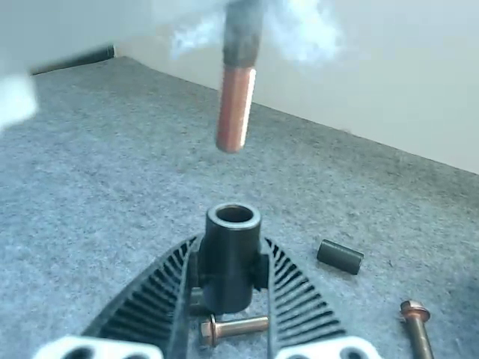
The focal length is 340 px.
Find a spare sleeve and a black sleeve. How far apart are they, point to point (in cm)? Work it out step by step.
Spare sleeve: pixel (340, 256), depth ≈ 27.0 cm
Black sleeve: pixel (233, 257), depth ≈ 11.6 cm
Difference in the image plane ≈ 8.7 cm
Depth difference = 27.0 − 11.6 = 15.4 cm
Total distance = √(difference in the image plane² + depth difference²) = √(8.7² + 15.4²) = 17.7 cm
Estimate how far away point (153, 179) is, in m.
0.365
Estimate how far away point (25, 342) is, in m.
0.212
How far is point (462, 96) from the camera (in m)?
0.391
